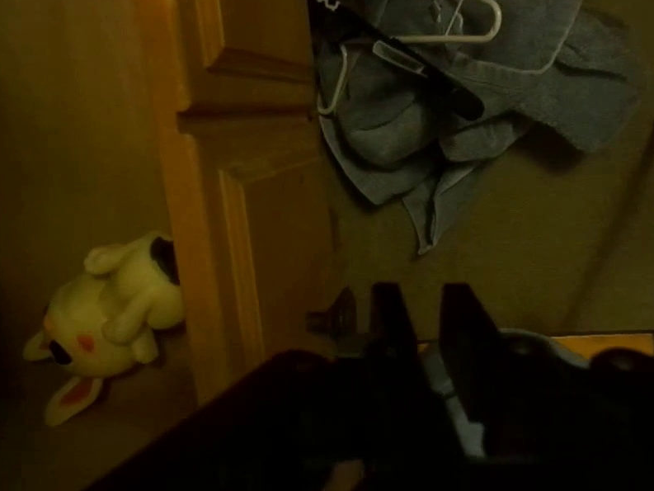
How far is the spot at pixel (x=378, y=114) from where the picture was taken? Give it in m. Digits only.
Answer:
0.768
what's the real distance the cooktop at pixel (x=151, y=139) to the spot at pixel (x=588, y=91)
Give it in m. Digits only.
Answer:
Not in this picture
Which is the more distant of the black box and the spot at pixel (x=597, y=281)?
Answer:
No black box visible
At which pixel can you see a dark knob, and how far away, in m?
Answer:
(x=341, y=317), 0.268 meters
